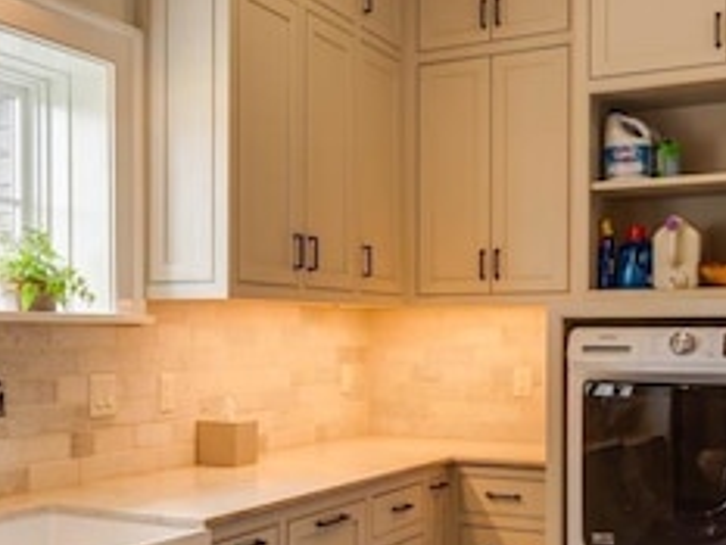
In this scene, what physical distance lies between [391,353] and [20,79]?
213 cm

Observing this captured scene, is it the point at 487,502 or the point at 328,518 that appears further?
the point at 487,502

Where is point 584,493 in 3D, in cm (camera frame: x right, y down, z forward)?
(65, 67, 335)

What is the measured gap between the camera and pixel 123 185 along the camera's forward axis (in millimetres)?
3030

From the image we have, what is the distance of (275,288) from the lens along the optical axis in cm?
324

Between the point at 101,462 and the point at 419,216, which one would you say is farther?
the point at 419,216

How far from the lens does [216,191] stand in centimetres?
304

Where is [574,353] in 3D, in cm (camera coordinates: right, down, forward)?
(62, 25, 338)

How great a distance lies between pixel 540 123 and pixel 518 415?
1109mm

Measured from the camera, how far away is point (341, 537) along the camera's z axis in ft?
9.97

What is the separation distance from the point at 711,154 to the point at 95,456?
7.73ft

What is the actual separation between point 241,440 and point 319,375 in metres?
0.88

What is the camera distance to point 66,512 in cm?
249

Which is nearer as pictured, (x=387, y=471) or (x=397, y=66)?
(x=387, y=471)

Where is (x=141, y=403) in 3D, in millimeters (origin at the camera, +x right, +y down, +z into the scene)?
(-651, 384, 3123)

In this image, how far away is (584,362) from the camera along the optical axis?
11.0 feet

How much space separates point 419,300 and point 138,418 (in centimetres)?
139

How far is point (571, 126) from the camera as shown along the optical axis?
3730 millimetres

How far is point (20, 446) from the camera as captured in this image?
2.64 metres

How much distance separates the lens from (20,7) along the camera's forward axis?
264cm

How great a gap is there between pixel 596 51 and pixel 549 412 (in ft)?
3.82
